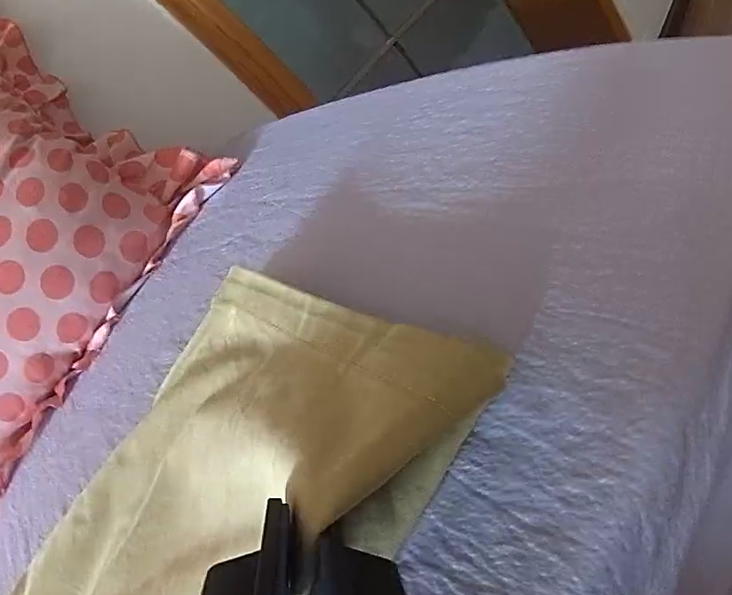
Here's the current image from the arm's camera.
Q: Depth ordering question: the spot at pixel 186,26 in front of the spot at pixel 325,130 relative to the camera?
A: No
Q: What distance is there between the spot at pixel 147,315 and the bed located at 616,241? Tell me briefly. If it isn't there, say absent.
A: roughly 32.7 cm
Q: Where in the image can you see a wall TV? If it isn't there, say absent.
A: absent
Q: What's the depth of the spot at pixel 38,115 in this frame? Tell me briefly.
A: 47.8 cm or so.
